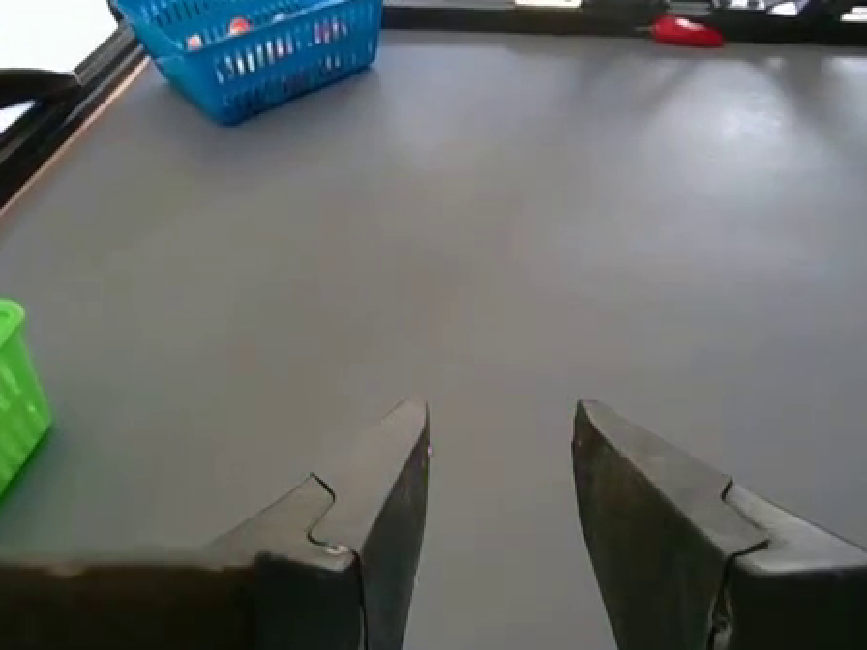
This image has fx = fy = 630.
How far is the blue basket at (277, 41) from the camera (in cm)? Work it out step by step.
True span ~ 14.9 cm
Edge pixels: (158, 63), (379, 5)
Span in the image = sqrt((379 - 158)**2 + (63 - 5)**2) = 228 px
Depth = focal length * true span / span in the image = 630 * 14.9 / 228 = 41.2 cm
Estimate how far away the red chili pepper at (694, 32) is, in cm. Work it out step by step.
True span ~ 5.0 cm
Edge pixels: (651, 27), (720, 36)
Span in the image = sqrt((720 - 651)**2 + (36 - 27)**2) = 70 px
Depth = focal length * true span / span in the image = 630 * 5.0 / 70 = 45.0 cm
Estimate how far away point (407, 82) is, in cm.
43.9
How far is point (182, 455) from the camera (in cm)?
24.3
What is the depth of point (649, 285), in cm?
29.9
